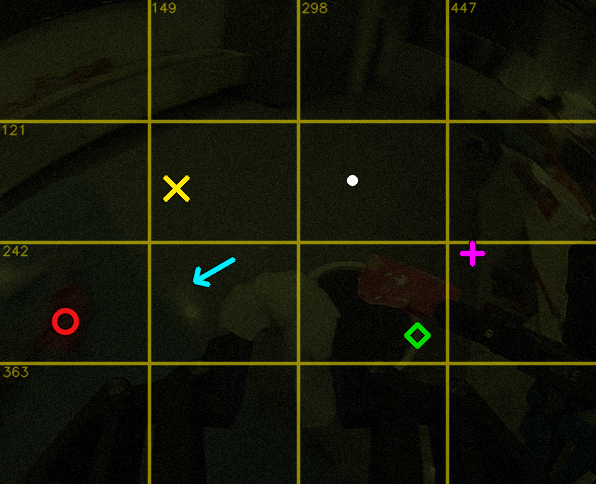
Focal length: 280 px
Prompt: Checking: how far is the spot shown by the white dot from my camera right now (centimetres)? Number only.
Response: 129.5

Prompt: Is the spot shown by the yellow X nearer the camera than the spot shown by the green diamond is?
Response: No.

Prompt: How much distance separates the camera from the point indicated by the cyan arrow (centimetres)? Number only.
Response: 77.8

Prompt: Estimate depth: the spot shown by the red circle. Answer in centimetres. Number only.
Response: 17.1

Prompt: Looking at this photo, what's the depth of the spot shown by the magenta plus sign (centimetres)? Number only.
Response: 107.9

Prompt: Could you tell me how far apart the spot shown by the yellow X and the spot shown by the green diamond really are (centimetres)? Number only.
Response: 101.9

